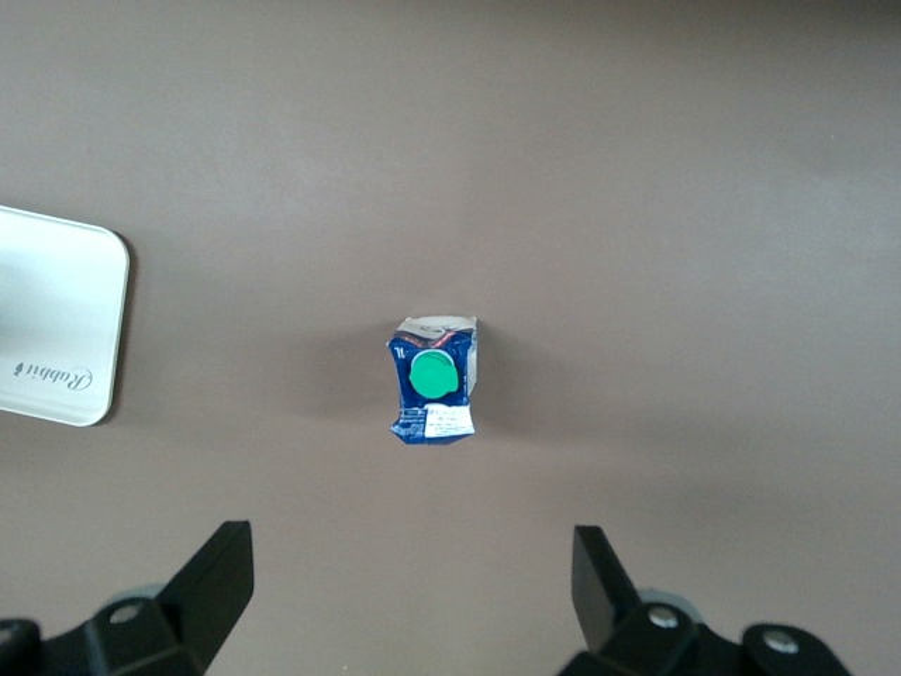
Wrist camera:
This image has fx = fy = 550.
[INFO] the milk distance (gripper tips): 221 mm
